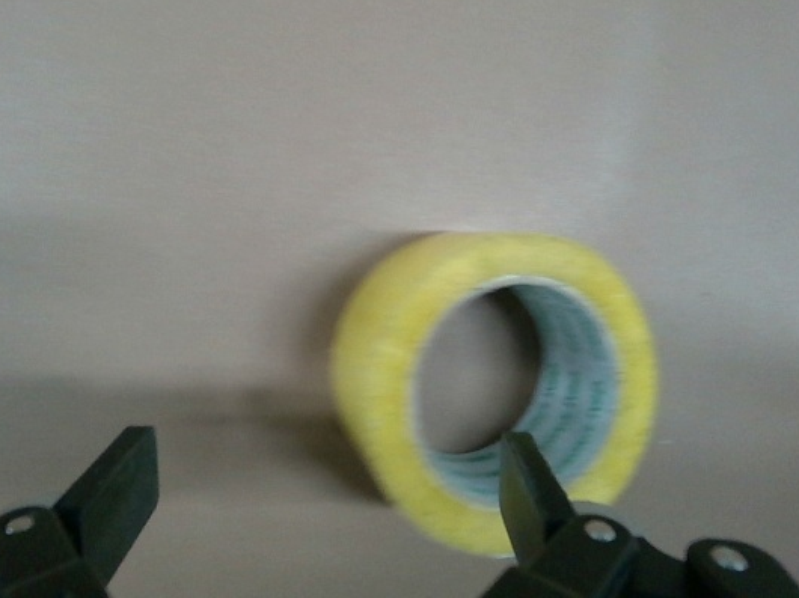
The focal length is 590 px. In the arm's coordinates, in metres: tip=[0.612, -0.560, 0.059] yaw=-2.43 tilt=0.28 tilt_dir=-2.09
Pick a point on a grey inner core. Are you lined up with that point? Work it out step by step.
Grey inner core: at (576, 395)
Spot straight below the gripper: (298, 406)
Gap right in the image: about 0.103 m
Gap up in the image: about 0.002 m
Image right, in the arm's axes = (cos(yaw), sin(yaw)) = (cos(-2.43), sin(-2.43)) = (-0.757, -0.653)
Image up, in the arm's axes = (-sin(yaw), cos(yaw)) = (0.653, -0.757)
Move = gap right * image right + gap up * image up = 0.103 * (-0.757, -0.653) + 0.002 * (0.653, -0.757) = (-0.077, -0.069) m
Target = tip + move = (0.612, -0.560) + (-0.077, -0.069) = (0.535, -0.629) m
Distance to move = sqrt((-0.077)^2 + (-0.069)^2) = 0.103 m
Lined up (within 0.02 m)? 0.103 >= 0.02, so no
